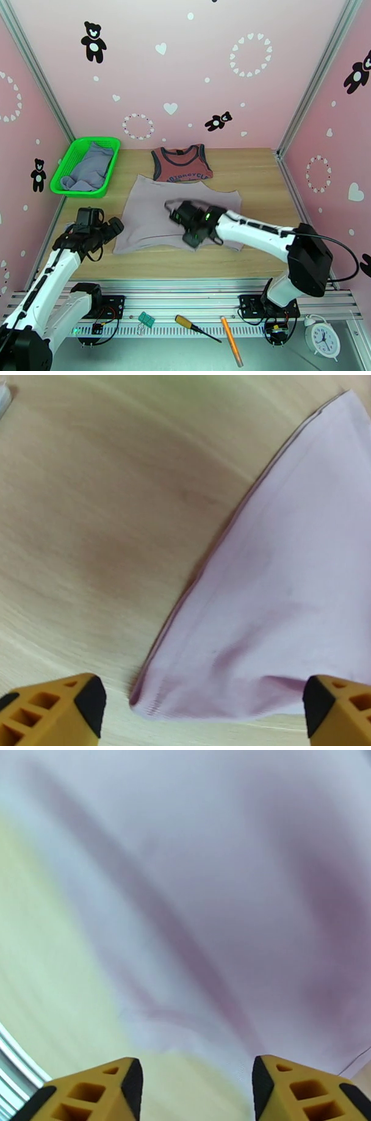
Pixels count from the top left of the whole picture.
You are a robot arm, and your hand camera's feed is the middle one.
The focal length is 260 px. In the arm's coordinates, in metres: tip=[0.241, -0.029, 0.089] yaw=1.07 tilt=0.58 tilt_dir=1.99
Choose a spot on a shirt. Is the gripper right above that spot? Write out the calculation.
Shirt: pixel (307, 576)
Going straight down, the gripper lands at: (158, 635)
Offset right in the image ≈ 0.129 m
Offset up in the image ≈ 0.037 m
Image right, in the arm's axes = (cos(yaw), sin(yaw)) = (cos(1.07), sin(1.07)) = (0.480, 0.877)
Image up, in the arm's axes = (-sin(yaw), cos(yaw)) = (-0.877, 0.480)
Move = offset right × image right + offset up × image up = 0.129 × (0.480, 0.877) + 0.037 × (-0.877, 0.480) = (0.029, 0.131) m
Target = tip + move = (0.241, -0.029) + (0.029, 0.131) = (0.270, 0.102) m
Distance to move = √(0.029² + 0.131²) = 0.134 m
Lined up (within 0.02 m)? 0.134 ≥ 0.02, so no
